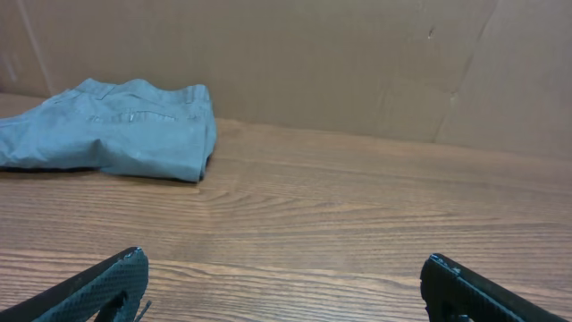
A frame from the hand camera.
[request] Looking at the image, does the denim at (131, 129) sit to the right of the end effector?
[reply] No.
[request] how much further does the gripper need to advance to be level with the denim at (131, 129)
(in centimetres)
[reply] Roughly 33.0 centimeters.
